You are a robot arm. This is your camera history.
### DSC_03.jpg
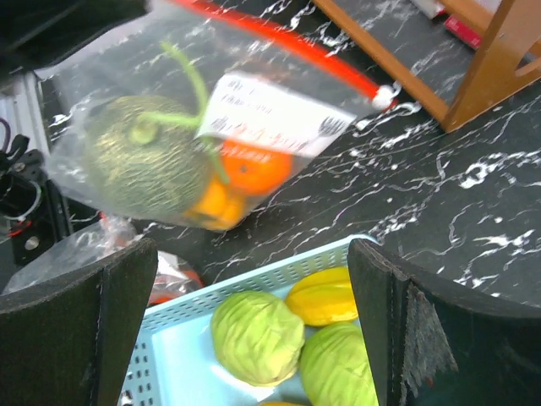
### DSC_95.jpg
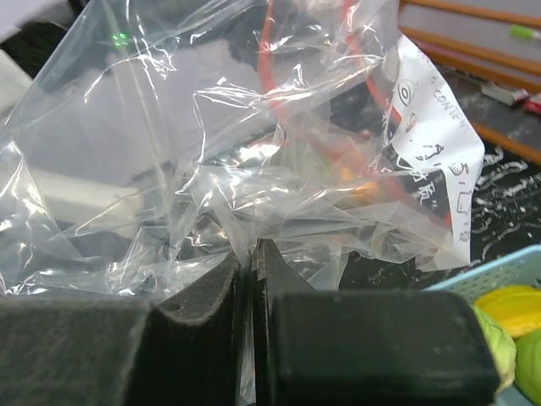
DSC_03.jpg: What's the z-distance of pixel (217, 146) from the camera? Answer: 27.0 centimeters.
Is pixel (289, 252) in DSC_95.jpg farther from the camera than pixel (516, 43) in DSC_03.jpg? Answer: Nope.
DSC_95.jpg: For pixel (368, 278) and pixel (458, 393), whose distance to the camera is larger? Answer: Pixel (368, 278).
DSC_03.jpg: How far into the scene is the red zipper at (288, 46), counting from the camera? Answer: 22.7 centimeters.
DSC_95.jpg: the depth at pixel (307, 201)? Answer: 10.7 centimeters.
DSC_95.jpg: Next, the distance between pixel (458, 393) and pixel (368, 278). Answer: 48.1 centimeters.
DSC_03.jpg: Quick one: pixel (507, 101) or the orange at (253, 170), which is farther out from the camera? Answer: Pixel (507, 101).
